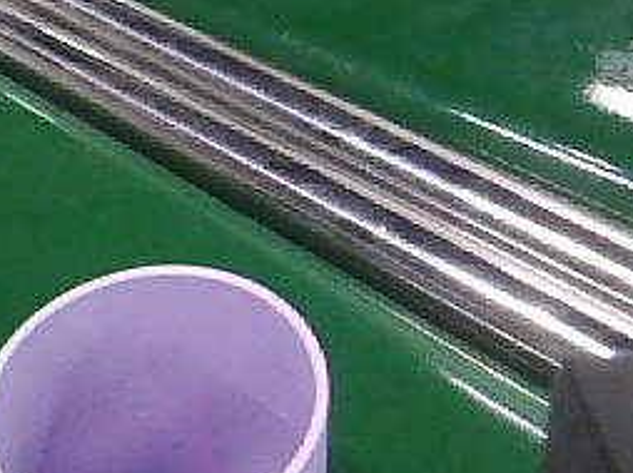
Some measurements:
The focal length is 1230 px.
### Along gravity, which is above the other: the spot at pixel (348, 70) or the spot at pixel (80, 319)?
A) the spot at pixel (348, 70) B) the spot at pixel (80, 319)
B

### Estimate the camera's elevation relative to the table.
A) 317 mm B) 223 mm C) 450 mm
A

